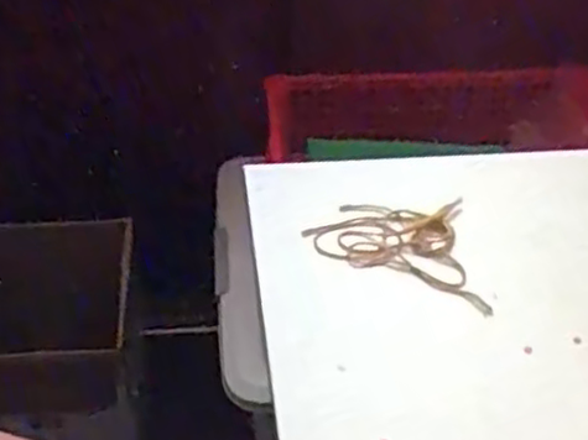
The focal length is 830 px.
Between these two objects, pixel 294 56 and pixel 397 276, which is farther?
pixel 294 56

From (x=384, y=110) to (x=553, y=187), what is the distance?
530 millimetres

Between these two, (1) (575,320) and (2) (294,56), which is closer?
(1) (575,320)

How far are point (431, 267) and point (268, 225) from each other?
0.121 metres

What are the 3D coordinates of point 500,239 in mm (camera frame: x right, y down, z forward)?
(148, 14, 596)

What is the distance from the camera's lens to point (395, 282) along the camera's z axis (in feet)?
1.844

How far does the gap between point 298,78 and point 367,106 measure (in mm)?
112

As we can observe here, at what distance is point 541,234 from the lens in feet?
1.995

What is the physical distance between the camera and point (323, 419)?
18.68 inches

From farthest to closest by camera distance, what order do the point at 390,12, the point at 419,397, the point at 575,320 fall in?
1. the point at 390,12
2. the point at 575,320
3. the point at 419,397

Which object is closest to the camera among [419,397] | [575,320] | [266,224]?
[419,397]

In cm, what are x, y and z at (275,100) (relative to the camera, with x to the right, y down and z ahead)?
(-2.4, -15.6, 108.1)

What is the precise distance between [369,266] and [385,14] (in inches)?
23.56

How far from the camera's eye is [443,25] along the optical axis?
1.115m

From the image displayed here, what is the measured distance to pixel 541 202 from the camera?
0.633 m

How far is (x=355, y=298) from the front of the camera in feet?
1.803

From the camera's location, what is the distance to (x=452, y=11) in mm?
1119

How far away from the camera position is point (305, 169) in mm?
638

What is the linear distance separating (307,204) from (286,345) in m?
0.136

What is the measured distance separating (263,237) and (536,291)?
191 millimetres

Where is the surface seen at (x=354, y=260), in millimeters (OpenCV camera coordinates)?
(42, 28, 576)

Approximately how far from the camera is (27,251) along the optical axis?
0.806 metres
